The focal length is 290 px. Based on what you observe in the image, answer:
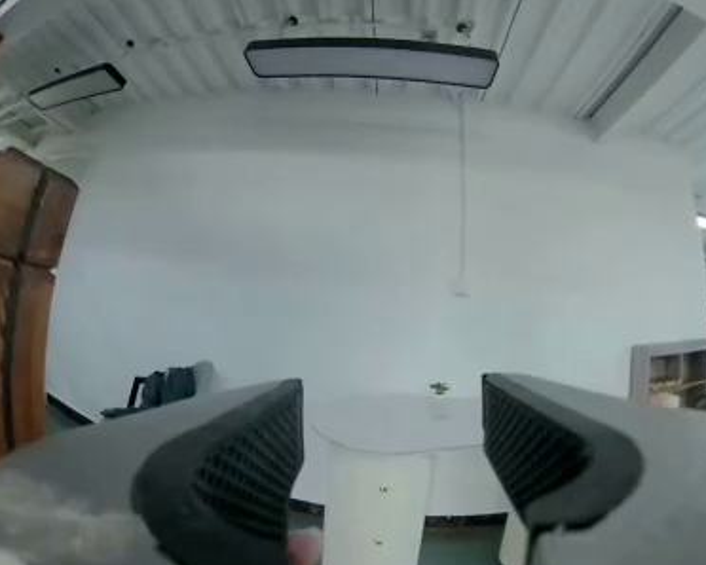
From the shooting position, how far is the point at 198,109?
1739mm

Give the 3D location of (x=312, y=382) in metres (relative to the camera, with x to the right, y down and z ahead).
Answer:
(-0.208, 0.504, 1.441)

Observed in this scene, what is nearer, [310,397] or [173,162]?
[310,397]

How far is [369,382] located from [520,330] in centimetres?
81.7

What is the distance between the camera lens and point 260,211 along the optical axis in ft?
5.154

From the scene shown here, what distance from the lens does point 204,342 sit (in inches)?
60.44

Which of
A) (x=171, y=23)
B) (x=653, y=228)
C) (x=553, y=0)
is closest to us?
(x=553, y=0)

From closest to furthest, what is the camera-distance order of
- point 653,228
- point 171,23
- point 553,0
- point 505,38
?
point 553,0 < point 505,38 < point 171,23 < point 653,228

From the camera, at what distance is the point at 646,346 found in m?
1.125

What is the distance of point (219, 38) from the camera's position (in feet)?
4.114

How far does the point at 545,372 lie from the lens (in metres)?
1.294

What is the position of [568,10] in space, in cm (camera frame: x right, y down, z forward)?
(96.3, -122.0, 71.0)

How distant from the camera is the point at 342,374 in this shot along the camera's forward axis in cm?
142.5

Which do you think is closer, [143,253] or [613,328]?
[613,328]

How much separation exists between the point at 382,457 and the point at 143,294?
5.350ft

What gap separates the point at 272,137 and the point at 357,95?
0.616 m

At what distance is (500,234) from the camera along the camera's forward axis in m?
1.399

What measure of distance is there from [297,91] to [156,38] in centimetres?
99.3

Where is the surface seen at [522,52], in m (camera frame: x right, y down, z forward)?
(0.878, -1.200, 1.034)

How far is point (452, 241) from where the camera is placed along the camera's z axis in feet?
4.681

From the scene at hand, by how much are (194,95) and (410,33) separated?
166.3cm

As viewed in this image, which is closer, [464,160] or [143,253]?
[464,160]

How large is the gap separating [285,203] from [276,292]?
0.497 meters
